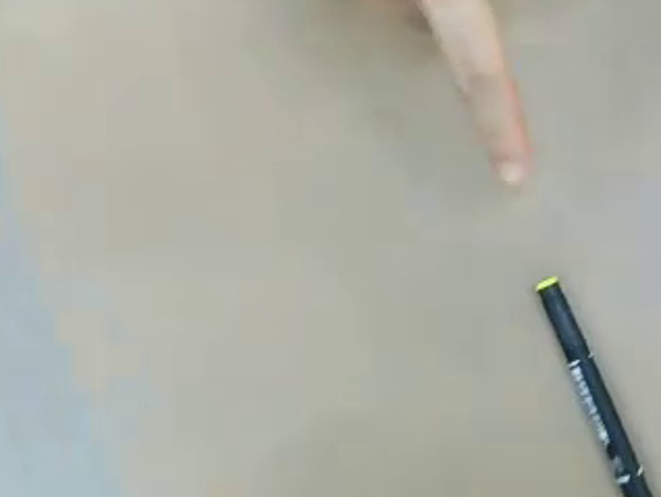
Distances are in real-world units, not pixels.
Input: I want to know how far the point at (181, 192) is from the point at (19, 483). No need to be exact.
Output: ~130 cm
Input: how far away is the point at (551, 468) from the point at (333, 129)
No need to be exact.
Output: ~17 cm
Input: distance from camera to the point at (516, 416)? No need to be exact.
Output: ~30 cm
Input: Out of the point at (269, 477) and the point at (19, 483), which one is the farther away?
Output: the point at (19, 483)
